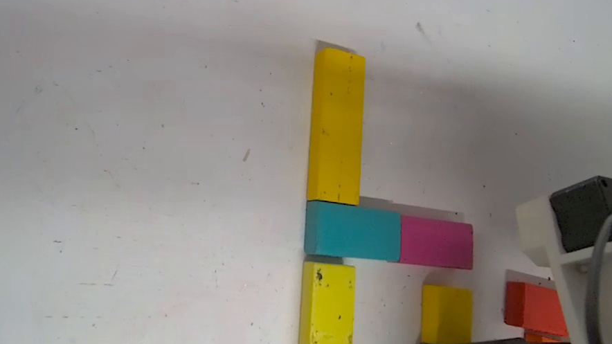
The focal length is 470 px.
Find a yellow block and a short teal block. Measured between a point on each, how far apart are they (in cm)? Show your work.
Yellow block: pixel (329, 279), depth: about 26.9 cm
Short teal block: pixel (343, 230), depth: about 27.5 cm
Offset across the image: about 2.7 cm
Depth offset = 27.5 - 26.9 = 0.6 cm
Straight-line distance = sqrt(offset across the image^2 + depth offset^2) = sqrt(2.7^2 + 0.6^2) = 2.8 cm
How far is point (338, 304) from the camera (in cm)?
26.9
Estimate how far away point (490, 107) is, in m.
0.35
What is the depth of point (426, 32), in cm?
33.6
